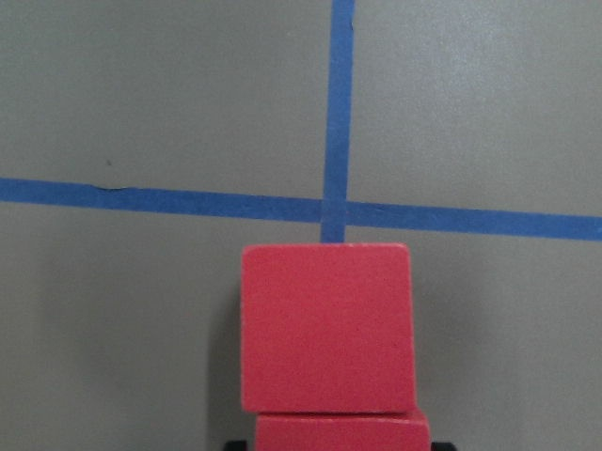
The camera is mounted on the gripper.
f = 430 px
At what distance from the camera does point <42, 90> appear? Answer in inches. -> 7 inches
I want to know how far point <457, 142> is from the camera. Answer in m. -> 0.18 metres
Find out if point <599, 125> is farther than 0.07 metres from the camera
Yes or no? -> Yes
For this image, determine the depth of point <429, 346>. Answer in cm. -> 17 centimetres
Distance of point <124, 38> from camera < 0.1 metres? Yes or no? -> No
